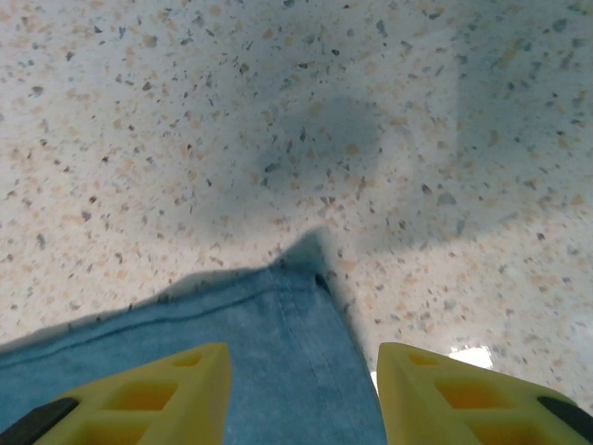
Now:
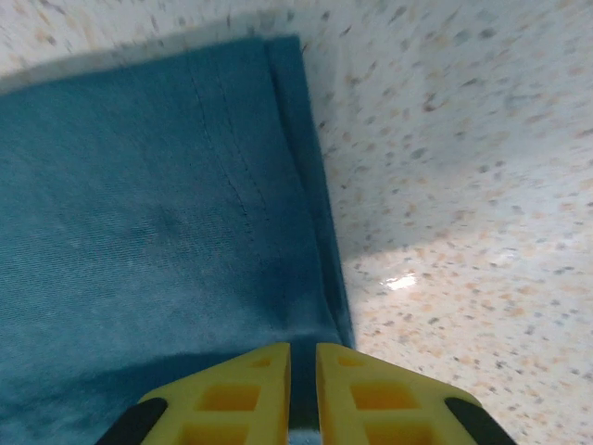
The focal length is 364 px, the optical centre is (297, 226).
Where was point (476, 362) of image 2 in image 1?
out of view
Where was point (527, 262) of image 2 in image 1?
out of view
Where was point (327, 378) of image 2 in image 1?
on the gripper
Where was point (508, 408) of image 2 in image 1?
out of view
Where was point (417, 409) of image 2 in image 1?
on the gripper
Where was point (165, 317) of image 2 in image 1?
out of view
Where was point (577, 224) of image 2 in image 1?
out of view
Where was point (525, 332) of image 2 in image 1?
out of view
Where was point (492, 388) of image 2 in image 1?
out of view
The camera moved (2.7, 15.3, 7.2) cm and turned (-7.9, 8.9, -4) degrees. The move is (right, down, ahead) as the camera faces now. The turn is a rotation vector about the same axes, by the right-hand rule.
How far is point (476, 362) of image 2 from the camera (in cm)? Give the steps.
Same point in image 1: out of view, so can't triangulate
Depth ~ 13.2 cm
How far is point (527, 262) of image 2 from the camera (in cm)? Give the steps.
Same point in image 1: out of view, so can't triangulate
Depth ~ 11.8 cm
